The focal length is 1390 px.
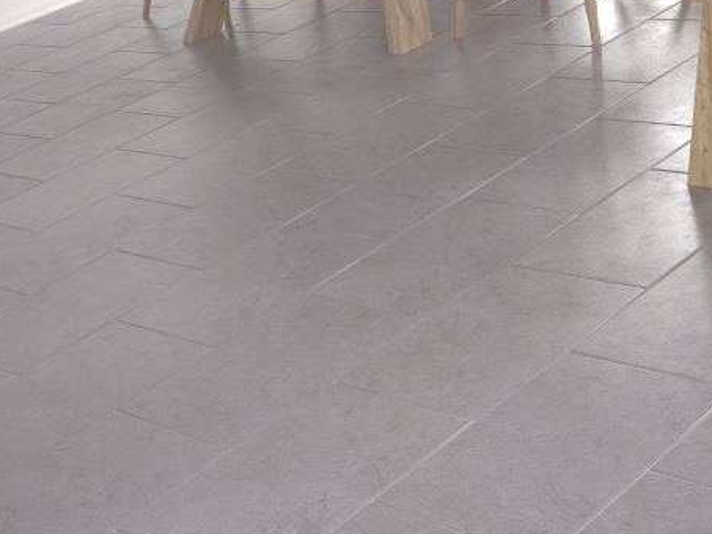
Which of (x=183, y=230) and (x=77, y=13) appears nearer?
(x=183, y=230)

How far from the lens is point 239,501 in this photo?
209 centimetres

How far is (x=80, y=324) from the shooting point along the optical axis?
9.19 ft

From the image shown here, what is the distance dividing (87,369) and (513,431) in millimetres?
875

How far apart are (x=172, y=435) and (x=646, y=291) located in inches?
34.6

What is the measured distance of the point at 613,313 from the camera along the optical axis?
246cm

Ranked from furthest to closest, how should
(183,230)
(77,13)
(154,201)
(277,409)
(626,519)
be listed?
(77,13) → (154,201) → (183,230) → (277,409) → (626,519)

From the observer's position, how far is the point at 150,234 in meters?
3.21

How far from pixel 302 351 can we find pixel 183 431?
1.01 feet

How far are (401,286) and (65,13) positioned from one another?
3.46 m

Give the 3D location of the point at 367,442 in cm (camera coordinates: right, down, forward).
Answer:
(2, 28, 219)

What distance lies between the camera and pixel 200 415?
2.36m

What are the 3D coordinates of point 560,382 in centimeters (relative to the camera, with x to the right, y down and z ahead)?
(33, 19, 226)

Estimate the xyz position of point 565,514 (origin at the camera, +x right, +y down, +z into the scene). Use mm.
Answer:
(287, 341, 1925)

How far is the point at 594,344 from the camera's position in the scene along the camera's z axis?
93.0 inches

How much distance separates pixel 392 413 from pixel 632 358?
15.7 inches

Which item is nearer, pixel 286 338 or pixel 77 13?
pixel 286 338

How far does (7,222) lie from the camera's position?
11.4 feet

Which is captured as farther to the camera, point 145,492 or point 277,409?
point 277,409

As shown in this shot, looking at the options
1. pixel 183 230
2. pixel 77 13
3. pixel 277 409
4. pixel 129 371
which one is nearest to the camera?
pixel 277 409

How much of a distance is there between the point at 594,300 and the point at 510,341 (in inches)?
7.6

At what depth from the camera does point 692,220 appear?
2.76 m

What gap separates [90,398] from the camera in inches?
98.0
